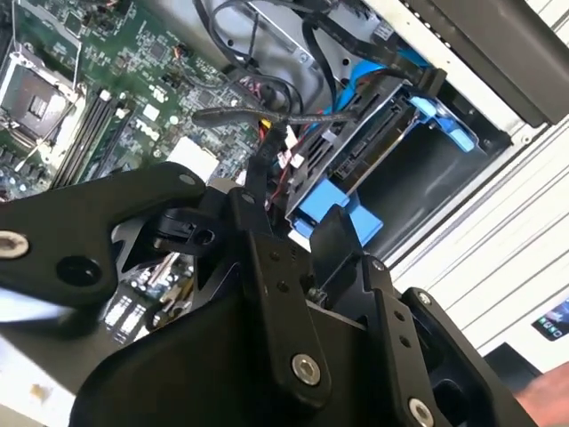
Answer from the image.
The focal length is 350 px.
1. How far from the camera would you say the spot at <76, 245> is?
~2.7 in
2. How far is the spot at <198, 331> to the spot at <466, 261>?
~16.1 in
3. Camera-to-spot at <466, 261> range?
~16.0 in
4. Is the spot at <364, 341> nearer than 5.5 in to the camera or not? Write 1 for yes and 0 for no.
1
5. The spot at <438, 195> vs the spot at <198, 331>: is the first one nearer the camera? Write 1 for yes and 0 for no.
0
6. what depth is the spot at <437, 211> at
~8.4 in
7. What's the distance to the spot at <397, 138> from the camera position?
~8.4 in
